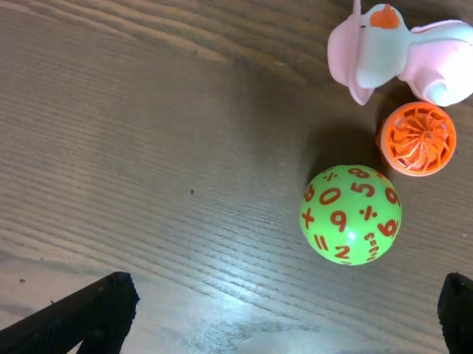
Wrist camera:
[INFO] gap fingertips the orange ridged ball: 16.5 cm
[INFO] gap fingertips the pink-and-white duck: 17.3 cm
